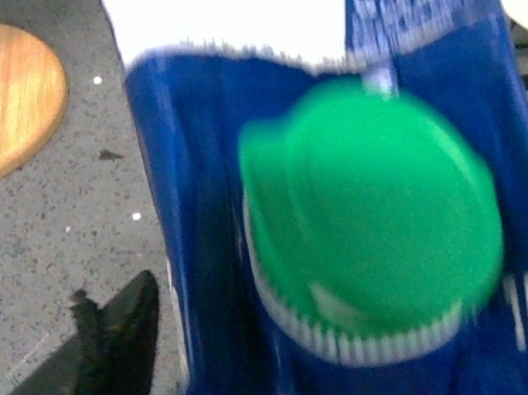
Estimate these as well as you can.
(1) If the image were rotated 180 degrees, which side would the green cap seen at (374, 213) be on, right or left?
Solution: left
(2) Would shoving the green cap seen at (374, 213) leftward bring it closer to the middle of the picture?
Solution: yes
